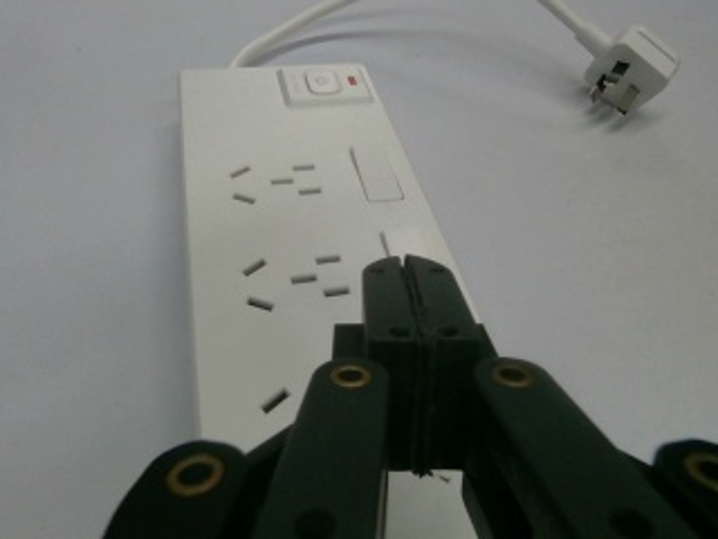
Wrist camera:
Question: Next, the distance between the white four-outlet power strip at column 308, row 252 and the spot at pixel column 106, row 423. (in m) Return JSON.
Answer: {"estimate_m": 0.078}

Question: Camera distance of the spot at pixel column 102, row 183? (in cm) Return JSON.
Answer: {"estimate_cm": 19.8}

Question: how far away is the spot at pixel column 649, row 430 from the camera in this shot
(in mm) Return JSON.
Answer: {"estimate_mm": 160}

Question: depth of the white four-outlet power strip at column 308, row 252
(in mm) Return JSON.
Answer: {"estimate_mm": 158}

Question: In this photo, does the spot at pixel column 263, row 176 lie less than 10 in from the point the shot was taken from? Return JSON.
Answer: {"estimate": true}

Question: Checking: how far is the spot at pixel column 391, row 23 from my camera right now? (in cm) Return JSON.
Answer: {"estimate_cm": 30.9}

